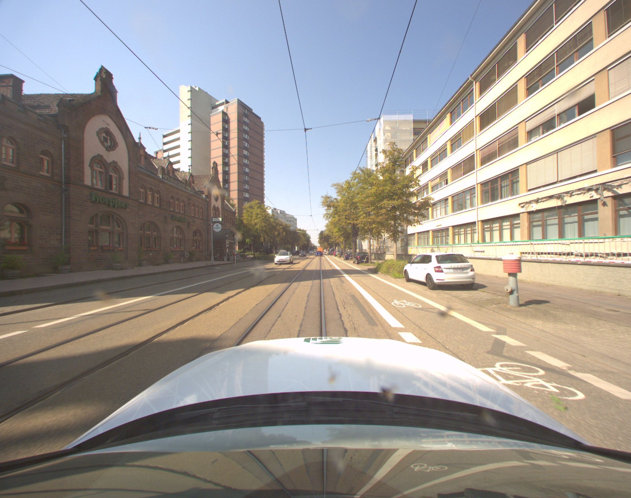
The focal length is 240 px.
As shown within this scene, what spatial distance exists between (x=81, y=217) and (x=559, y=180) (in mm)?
33052

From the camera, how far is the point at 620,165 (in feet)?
46.6

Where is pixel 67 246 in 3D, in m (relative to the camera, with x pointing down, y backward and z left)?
(-0.06, -13.76, 14.69)

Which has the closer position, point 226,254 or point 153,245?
point 153,245

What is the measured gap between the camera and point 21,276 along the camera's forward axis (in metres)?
11.5

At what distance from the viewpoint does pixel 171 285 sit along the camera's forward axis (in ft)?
37.5

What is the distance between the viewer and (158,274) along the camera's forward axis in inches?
624

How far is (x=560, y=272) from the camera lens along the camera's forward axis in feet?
28.9

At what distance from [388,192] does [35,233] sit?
64.4ft

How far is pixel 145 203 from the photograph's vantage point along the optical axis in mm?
20350

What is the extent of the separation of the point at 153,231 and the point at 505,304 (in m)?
25.4

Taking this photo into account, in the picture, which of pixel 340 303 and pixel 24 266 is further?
pixel 24 266

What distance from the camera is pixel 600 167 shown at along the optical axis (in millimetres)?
15125

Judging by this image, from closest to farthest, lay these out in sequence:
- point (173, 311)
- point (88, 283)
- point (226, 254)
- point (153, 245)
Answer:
1. point (173, 311)
2. point (88, 283)
3. point (153, 245)
4. point (226, 254)

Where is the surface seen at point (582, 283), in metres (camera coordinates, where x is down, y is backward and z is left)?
(1.20, -8.08, -9.00)

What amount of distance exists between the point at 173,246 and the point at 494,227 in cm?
3369

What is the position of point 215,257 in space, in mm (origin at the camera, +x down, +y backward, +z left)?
(1254, -31005, 13683)

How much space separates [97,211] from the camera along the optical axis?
15509mm

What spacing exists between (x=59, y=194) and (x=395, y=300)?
1912cm

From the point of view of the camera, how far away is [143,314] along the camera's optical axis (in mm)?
5893

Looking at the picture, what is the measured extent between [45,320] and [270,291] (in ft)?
18.8

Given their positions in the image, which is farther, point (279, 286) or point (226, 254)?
point (226, 254)

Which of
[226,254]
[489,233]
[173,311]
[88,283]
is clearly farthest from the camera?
[226,254]
